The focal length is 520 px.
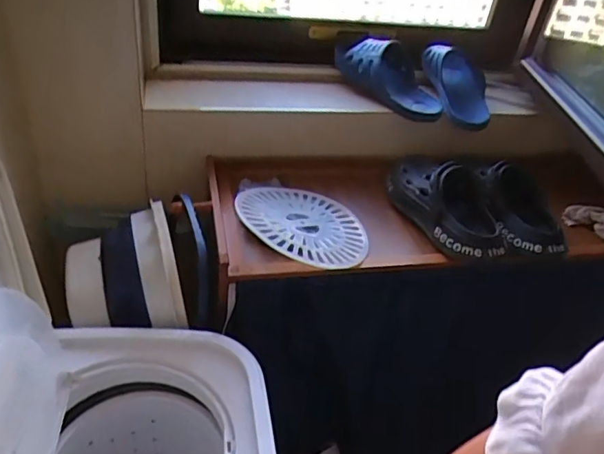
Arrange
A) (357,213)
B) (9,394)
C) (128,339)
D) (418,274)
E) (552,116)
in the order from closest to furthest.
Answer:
(9,394), (128,339), (418,274), (357,213), (552,116)

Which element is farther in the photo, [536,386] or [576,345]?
[576,345]

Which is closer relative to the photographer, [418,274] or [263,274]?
[263,274]

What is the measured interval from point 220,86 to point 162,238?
375mm

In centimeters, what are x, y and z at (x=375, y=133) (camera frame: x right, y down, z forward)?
(14.7, -18.6, 104.0)

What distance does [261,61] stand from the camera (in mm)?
1018

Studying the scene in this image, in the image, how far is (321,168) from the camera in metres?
1.041

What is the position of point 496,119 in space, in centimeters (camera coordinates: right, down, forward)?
(38.8, -21.4, 104.3)

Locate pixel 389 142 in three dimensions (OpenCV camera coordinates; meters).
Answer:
(0.179, -0.172, 1.067)

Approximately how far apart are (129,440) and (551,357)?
0.796 m

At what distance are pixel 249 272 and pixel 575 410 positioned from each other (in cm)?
54.8

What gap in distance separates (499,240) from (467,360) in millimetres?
310

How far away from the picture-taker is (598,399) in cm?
25.3

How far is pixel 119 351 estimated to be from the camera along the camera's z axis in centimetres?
70.4

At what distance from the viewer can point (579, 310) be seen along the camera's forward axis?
990mm

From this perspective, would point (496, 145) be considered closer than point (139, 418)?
No

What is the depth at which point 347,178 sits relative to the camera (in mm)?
1059

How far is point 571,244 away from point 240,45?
694 millimetres

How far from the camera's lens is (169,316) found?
2.446ft

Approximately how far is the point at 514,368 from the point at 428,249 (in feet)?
1.185

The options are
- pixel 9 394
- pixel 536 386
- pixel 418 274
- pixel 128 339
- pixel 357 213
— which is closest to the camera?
pixel 536 386

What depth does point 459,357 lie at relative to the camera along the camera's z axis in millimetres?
1018

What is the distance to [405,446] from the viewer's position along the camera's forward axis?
1158 mm
